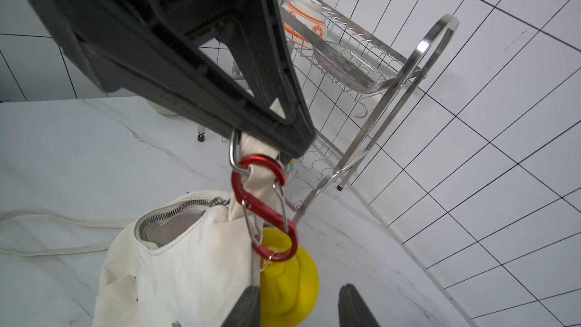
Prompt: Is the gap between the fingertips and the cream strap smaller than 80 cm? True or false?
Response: true

